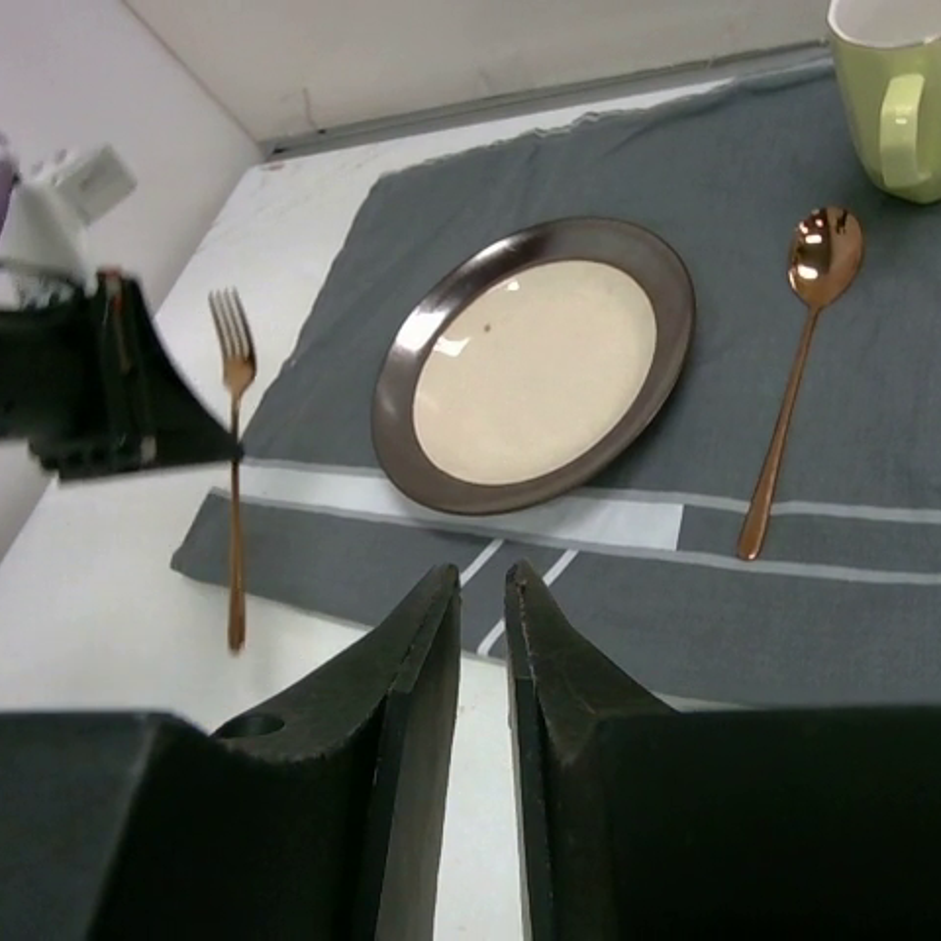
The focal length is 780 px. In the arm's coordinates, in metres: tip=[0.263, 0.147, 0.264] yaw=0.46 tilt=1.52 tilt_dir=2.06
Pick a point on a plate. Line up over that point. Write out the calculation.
Plate: at (534, 363)
Spot straight below the gripper: (767, 822)
Error right in the image ≈ -0.089 m
Error up in the image ≈ 0.283 m
Image right, in the arm's axes = (cos(yaw), sin(yaw)) = (cos(0.46), sin(0.46)) = (0.896, 0.444)
Image up, in the arm's axes = (-sin(yaw), cos(yaw)) = (-0.444, 0.896)
Move = error right * image right + error up * image up = -0.089 * (0.896, 0.444) + 0.283 * (-0.444, 0.896) = (-0.205, 0.214) m
New position = tip + move = (0.263, 0.147) + (-0.205, 0.214) = (0.058, 0.361) m
Distance to move = sqrt((-0.205)^2 + 0.214^2) = 0.296 m
Lined up before moving (within 0.02 m)? 0.296 >= 0.02, so no
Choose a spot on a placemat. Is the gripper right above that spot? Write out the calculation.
Placemat: at (894, 589)
Spot straight below the gripper: (767, 822)
Error right in the image ≈ 0.073 m
Error up in the image ≈ 0.085 m
Image right, in the arm's axes = (cos(yaw), sin(yaw)) = (cos(0.46), sin(0.46)) = (0.896, 0.444)
Image up, in the arm's axes = (-sin(yaw), cos(yaw)) = (-0.444, 0.896)
Move = error right * image right + error up * image up = 0.073 * (0.896, 0.444) + 0.085 * (-0.444, 0.896) = (0.028, 0.109) m
New position = tip + move = (0.263, 0.147) + (0.028, 0.109) = (0.291, 0.256) m
Distance to move = sqrt(0.028^2 + 0.109^2) = 0.113 m
Lined up (within 0.02 m)? 0.113 >= 0.02, so no
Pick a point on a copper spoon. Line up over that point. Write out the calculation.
Copper spoon: at (826, 255)
Spot straight below the gripper: (767, 822)
Error right in the image ≈ 0.095 m
Error up in the image ≈ 0.274 m
Image right, in the arm's axes = (cos(yaw), sin(yaw)) = (cos(0.46), sin(0.46)) = (0.896, 0.444)
Image up, in the arm's axes = (-sin(yaw), cos(yaw)) = (-0.444, 0.896)
Move = error right * image right + error up * image up = 0.095 * (0.896, 0.444) + 0.274 * (-0.444, 0.896) = (-0.037, 0.288) m
New position = tip + move = (0.263, 0.147) + (-0.037, 0.288) = (0.226, 0.435) m
Distance to move = sqrt((-0.037)^2 + 0.288^2) = 0.290 m
Lined up before moving (within 0.02 m)? 0.290 >= 0.02, so no
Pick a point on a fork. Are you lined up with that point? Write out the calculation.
Fork: at (238, 332)
Spot straight below the gripper: (767, 822)
Error right in the image ≈ -0.241 m
Error up in the image ≈ 0.288 m
Image right, in the arm's axes = (cos(yaw), sin(yaw)) = (cos(0.46), sin(0.46)) = (0.896, 0.444)
Image up, in the arm's axes = (-sin(yaw), cos(yaw)) = (-0.444, 0.896)
Move = error right * image right + error up * image up = -0.241 * (0.896, 0.444) + 0.288 * (-0.444, 0.896) = (-0.344, 0.151) m
New position = tip + move = (0.263, 0.147) + (-0.344, 0.151) = (-0.081, 0.298) m
Distance to move = sqrt((-0.344)^2 + 0.151^2) = 0.376 m
Lined up (within 0.02 m)? 0.376 >= 0.02, so no
